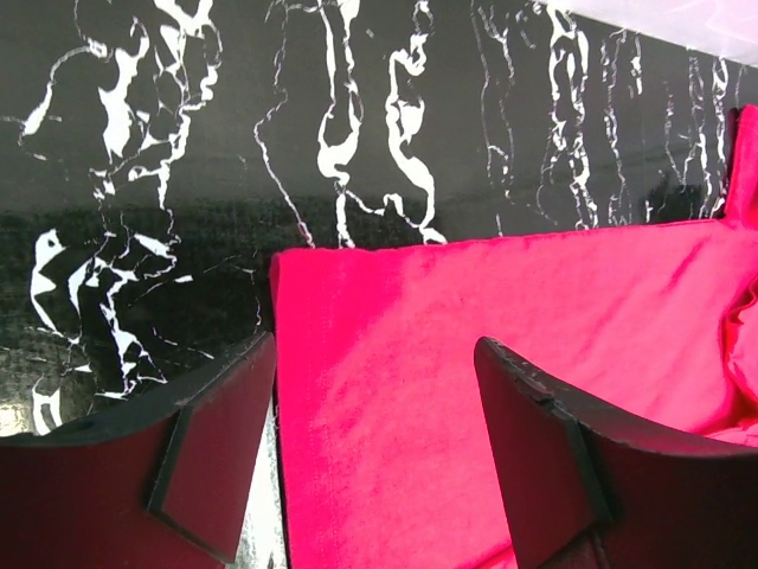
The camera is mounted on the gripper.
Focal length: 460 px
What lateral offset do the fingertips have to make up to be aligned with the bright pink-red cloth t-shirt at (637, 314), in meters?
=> right: 0.192 meters
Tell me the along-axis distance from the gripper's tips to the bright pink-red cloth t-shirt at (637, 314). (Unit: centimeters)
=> ~12.6 centimeters
